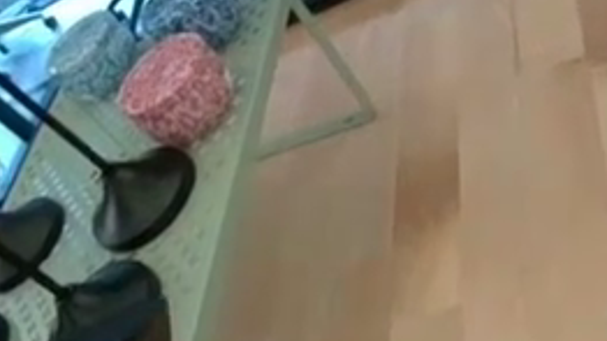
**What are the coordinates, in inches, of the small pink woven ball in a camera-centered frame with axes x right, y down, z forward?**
(-3.1, -2.3, 16.1)

